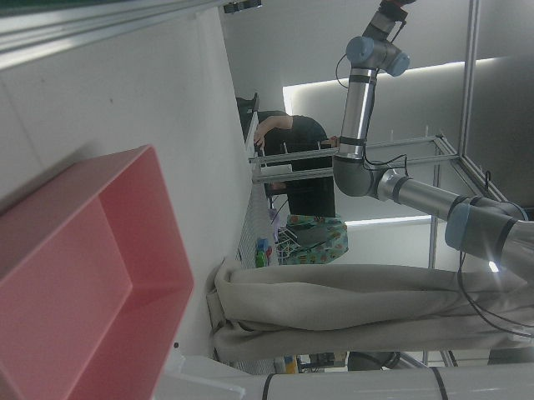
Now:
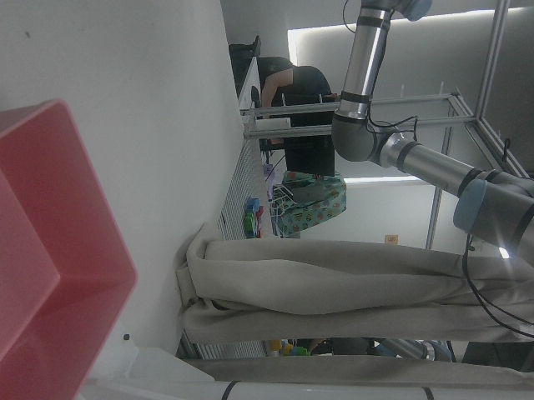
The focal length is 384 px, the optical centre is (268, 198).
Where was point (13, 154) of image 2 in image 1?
[110, 187]
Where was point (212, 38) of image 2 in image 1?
[225, 98]
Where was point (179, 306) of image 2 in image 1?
[210, 328]
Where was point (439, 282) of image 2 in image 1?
[439, 296]
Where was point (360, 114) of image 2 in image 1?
[357, 155]
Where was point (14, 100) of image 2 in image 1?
[105, 149]
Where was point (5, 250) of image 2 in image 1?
[100, 260]
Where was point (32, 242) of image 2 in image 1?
[116, 257]
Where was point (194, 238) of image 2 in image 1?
[219, 268]
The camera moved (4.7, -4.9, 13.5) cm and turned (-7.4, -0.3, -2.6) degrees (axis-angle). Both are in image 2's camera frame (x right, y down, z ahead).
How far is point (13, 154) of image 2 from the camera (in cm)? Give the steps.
Same point in image 1: (110, 187)
Lens distortion: small
With the camera's turn undone = (110, 187) rotated by (7.4, 0.3, 2.6) degrees = (112, 130)
Shift in x = 112 - 13 = 99 px
Pixels from centre = 112 - 268 = -156 px
Depth = (focal length * move right - pixels from centre * move ahead) / shift = (384 * 4.7 - (-156) * 13.5) / 99 = (1804.8 - (-2106)) / 99 = 3910.8 / 99 = 39.5 cm
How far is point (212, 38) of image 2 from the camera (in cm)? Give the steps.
Same point in image 1: (225, 98)
Lens distortion: small
With the camera's turn undone = (225, 98) rotated by (7.4, 0.3, 2.6) degrees = (231, 41)
Shift in x = 231 - 212 = 19 px
Pixels from centre = 231 - 268 = -37 px
Depth = (focal length * move right - pixels from centre * move ahead) / shift = (384 * 4.7 - (-37) * 13.5) / 19 = (1804.8 - (-499.5)) / 19 = 2304.3 / 19 = 121.3 cm
